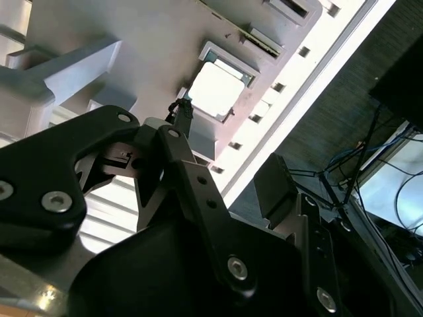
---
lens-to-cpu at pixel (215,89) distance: 244mm
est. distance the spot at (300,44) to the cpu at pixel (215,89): 87mm
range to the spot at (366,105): 1155mm
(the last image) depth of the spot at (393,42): 1008mm
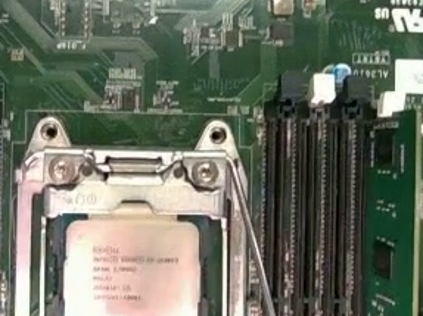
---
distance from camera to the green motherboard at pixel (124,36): 194mm
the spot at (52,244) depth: 186mm
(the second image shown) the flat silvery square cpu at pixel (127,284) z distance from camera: 186mm
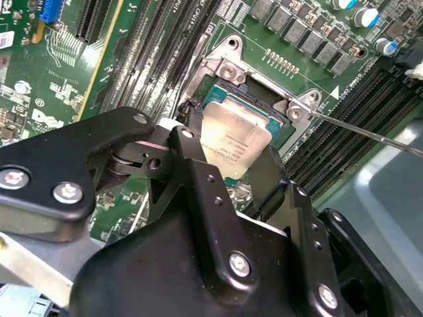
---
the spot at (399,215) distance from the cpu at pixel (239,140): 100mm
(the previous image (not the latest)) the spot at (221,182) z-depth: 195mm
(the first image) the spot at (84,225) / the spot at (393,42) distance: 1222mm
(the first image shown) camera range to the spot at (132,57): 244mm
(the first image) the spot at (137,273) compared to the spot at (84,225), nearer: The spot at (137,273)
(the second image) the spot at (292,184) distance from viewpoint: 201mm
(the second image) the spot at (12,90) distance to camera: 187mm
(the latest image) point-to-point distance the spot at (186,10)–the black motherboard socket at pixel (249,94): 55mm
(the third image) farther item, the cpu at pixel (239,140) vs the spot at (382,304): The cpu at pixel (239,140)
